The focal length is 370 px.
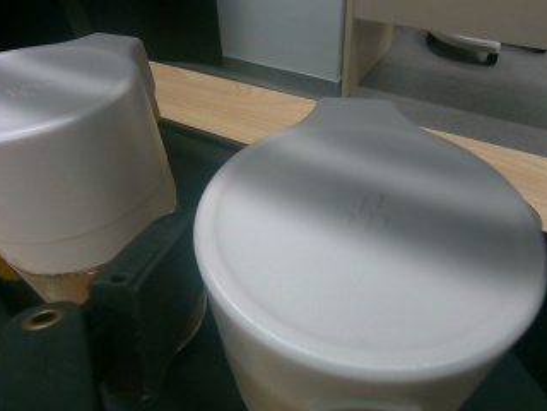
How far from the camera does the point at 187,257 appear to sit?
0.282 feet

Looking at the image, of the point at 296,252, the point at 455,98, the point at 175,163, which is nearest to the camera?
the point at 296,252

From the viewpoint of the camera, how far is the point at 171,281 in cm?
8.0

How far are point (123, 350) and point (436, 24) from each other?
4.863ft

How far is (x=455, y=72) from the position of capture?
1719mm

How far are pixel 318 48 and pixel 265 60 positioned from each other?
0.291 m

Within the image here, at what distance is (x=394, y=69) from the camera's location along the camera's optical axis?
177.9cm

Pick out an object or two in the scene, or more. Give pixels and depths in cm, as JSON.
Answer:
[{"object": "white-capped jar", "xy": [368, 257], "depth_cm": 6.3}]

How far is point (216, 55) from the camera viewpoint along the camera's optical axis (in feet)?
5.752

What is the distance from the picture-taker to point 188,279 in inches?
3.43

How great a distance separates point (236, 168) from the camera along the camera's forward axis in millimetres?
81

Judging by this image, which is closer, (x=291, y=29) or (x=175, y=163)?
(x=175, y=163)

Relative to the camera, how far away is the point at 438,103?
1534 millimetres

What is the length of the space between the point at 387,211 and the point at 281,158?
0.085ft

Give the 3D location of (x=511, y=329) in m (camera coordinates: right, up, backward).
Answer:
(0.036, -0.019, -0.053)

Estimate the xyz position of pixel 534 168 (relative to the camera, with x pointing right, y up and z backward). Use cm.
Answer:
(21.1, 3.0, -28.4)

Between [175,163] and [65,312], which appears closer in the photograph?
[65,312]

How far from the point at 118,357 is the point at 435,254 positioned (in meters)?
0.060
